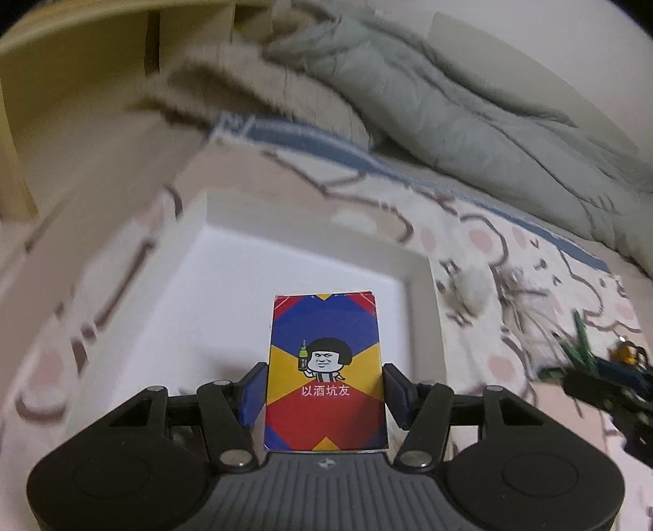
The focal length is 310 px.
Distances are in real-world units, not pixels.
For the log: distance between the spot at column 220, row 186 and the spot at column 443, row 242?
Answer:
The distance is about 335 millimeters.
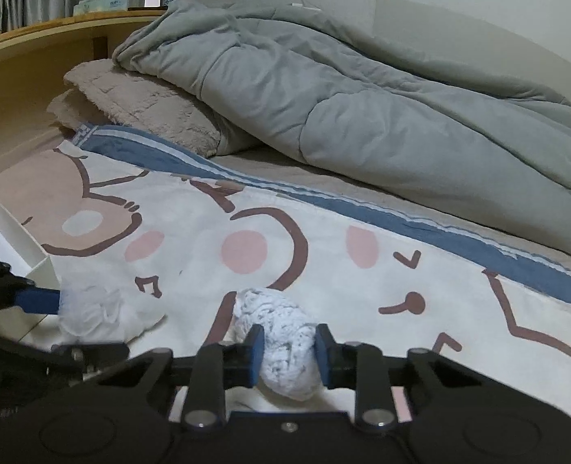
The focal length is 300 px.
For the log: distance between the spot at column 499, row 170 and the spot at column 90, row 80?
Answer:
The distance is about 739 millimeters.
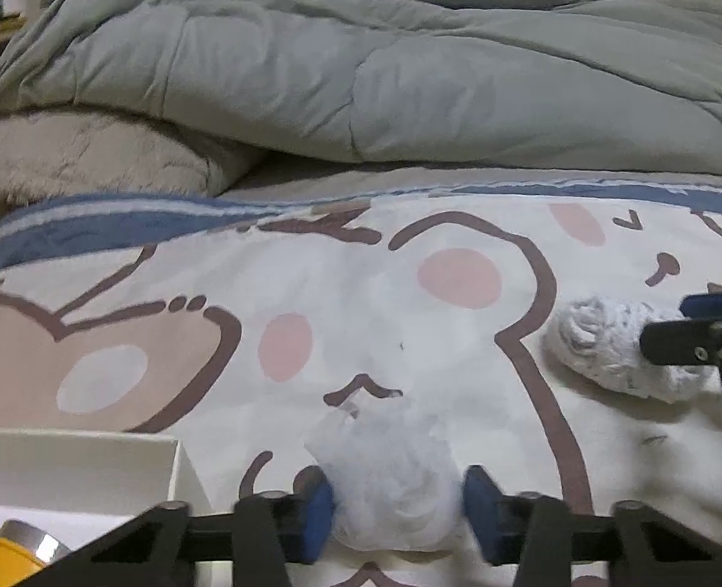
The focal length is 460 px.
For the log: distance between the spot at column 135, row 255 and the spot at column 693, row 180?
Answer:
The distance is about 582 millimeters.
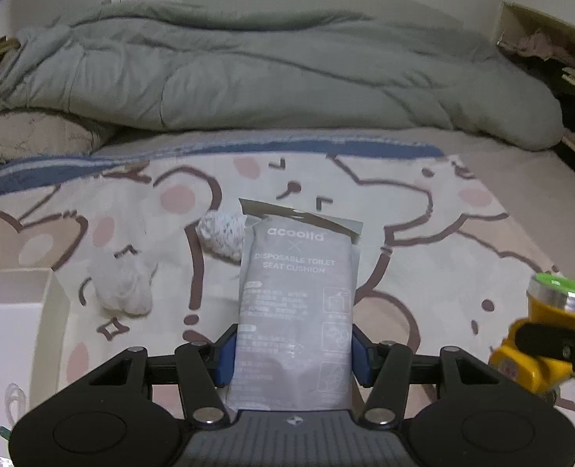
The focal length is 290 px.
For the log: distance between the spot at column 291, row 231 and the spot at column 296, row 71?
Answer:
The distance is about 509 millimeters.
